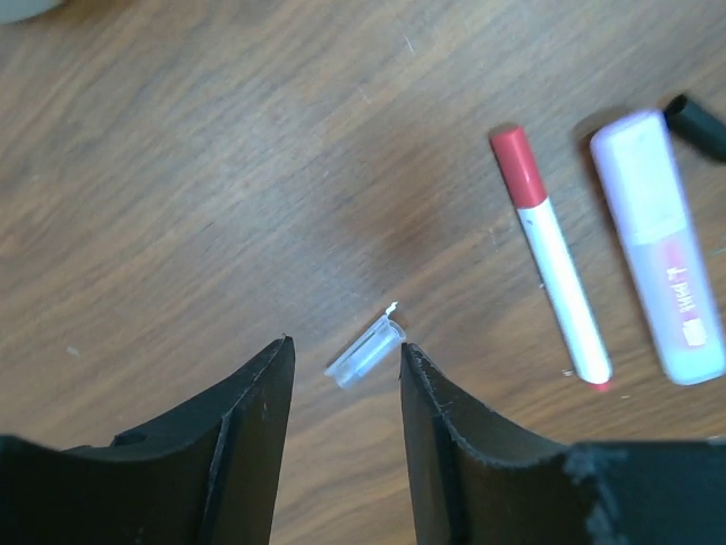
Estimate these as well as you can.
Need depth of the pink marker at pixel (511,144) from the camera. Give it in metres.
Depth: 0.166 metres.
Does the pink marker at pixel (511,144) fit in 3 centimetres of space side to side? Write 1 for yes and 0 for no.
1
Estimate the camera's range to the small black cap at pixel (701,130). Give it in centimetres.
Around 15.7 centimetres.
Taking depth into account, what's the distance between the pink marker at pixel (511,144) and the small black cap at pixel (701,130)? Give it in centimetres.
Just about 6.7 centimetres.
